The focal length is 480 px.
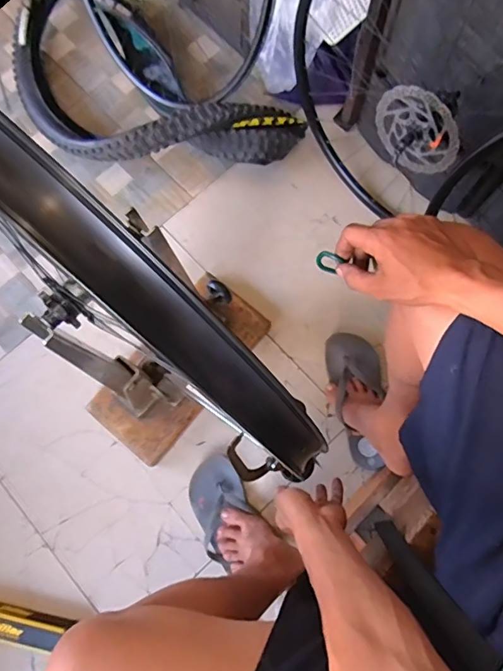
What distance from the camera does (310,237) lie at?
108.9 cm

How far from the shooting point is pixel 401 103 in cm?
76.5

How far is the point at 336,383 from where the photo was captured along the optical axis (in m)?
0.973

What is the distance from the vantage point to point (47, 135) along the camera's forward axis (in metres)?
1.082

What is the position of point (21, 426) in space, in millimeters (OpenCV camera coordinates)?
(-472, 186, 983)

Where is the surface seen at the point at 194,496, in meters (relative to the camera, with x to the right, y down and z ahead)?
(-0.111, 0.312, 0.934)

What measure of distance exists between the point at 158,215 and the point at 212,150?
189mm

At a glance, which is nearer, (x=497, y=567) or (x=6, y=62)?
(x=497, y=567)

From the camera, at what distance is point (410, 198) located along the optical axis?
3.455 ft

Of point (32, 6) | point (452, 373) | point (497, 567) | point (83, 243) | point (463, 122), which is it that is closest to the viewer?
point (83, 243)

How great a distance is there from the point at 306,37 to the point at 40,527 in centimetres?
107.7

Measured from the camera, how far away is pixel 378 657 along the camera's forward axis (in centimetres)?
37.4

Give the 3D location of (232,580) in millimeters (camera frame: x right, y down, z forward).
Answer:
(-25, 324, 640)

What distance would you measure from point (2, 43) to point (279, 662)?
1455mm

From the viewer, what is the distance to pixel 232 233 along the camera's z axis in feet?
3.523

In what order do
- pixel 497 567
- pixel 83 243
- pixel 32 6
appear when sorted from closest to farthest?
pixel 83 243 < pixel 497 567 < pixel 32 6

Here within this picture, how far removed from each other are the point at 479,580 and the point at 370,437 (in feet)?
1.408

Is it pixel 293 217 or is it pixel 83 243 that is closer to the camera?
pixel 83 243

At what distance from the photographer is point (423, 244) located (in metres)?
0.461

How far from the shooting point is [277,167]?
1114mm

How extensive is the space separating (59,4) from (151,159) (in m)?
0.523

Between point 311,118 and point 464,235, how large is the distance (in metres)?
0.624

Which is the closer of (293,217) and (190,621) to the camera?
(190,621)
